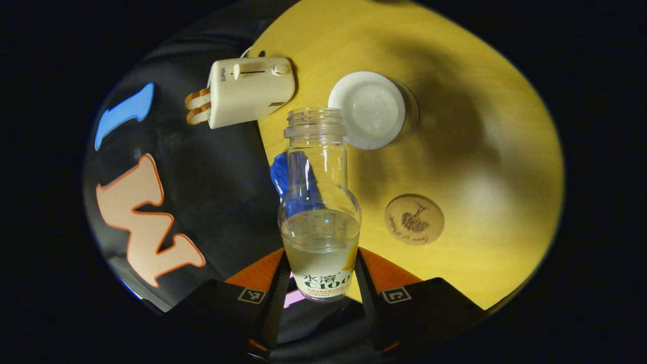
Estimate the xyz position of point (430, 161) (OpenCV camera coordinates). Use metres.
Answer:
(0.115, -0.028, 0.145)

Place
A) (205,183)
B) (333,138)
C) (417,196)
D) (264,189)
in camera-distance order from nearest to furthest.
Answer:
(333,138) < (417,196) < (205,183) < (264,189)

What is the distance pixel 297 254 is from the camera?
0.329 ft

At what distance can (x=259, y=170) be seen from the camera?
0.465 meters

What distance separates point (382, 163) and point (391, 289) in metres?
0.162

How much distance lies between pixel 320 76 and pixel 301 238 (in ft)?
0.864

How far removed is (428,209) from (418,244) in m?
0.074

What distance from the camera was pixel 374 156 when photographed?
0.197 meters

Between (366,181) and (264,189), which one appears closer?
(366,181)

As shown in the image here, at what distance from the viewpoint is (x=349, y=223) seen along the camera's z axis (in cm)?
10.0

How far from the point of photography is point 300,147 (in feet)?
0.290

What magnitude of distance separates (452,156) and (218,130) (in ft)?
1.716

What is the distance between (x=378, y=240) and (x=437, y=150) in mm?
188

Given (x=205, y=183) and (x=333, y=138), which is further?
(x=205, y=183)

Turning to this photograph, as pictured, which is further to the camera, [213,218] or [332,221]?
[213,218]

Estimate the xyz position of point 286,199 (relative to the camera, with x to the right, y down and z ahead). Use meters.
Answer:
(-0.024, 0.012, 0.102)

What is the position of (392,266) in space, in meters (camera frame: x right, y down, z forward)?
(0.051, 0.069, 0.098)

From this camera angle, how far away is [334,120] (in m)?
0.088

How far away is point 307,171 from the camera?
0.091 meters

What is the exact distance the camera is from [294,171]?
93 millimetres

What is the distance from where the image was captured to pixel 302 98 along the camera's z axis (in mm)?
258

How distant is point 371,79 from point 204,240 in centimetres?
53.3

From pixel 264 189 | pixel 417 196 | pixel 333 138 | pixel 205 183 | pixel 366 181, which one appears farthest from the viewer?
pixel 264 189
